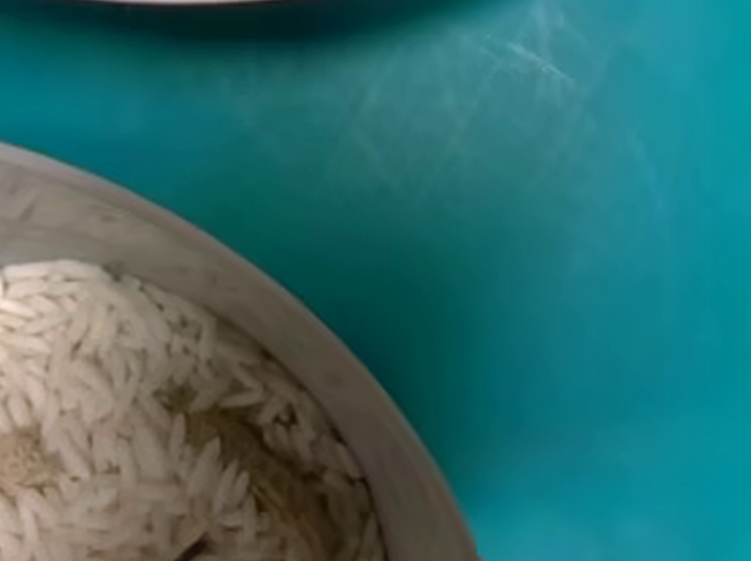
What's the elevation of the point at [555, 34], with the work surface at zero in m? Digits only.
0.00
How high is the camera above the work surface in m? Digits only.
0.13
